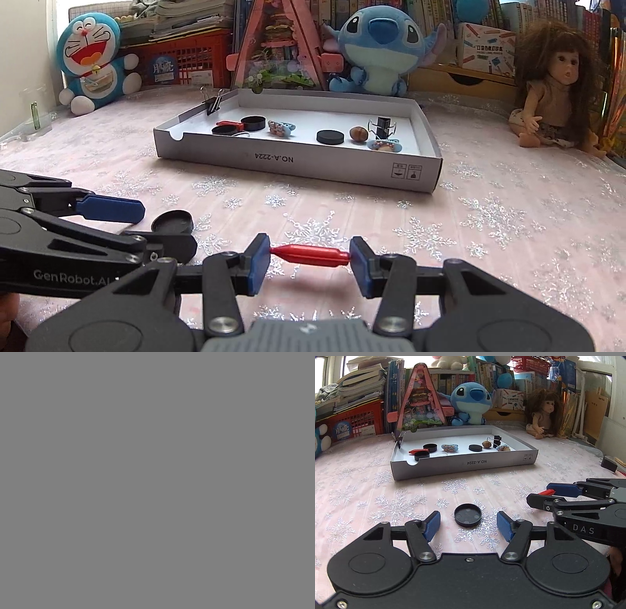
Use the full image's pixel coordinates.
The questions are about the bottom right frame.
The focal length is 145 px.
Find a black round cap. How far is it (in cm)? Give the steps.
Pixel: (468, 515)
Edge pixels: (454, 517), (481, 514)
Span in pixels = sqrt((481 - 454)^2 + (517 - 514)^2) = 27 px
Real span ≈ 3.3 cm
Distance = focal length * real span / span in pixels = 145 * 3.3 / 27 = 17.7 cm
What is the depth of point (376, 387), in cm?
34.9
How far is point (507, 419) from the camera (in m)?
0.599
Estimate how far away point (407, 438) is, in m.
0.395
